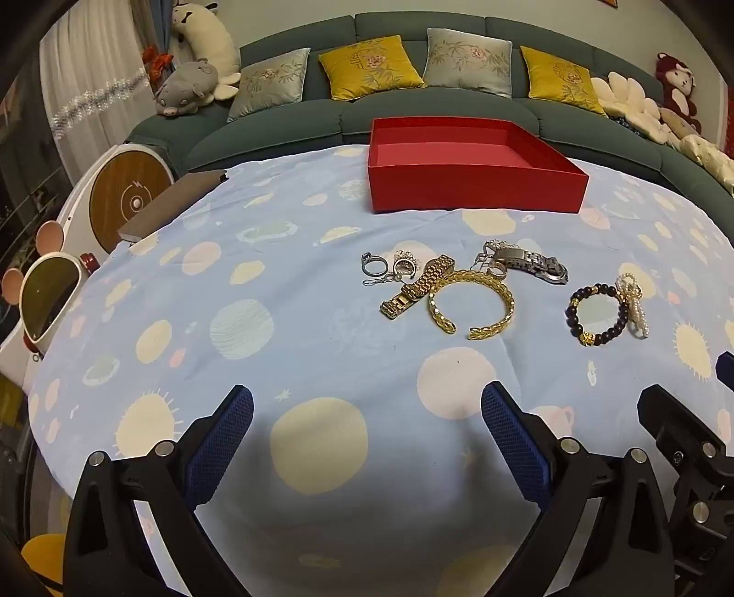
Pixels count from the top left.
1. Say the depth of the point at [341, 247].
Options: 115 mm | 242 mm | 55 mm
242 mm
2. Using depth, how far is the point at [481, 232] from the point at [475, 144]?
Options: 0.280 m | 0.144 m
0.280 m
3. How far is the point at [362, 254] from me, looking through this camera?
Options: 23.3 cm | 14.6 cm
23.3 cm
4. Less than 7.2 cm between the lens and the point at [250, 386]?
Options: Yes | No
No
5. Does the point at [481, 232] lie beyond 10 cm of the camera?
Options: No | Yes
Yes
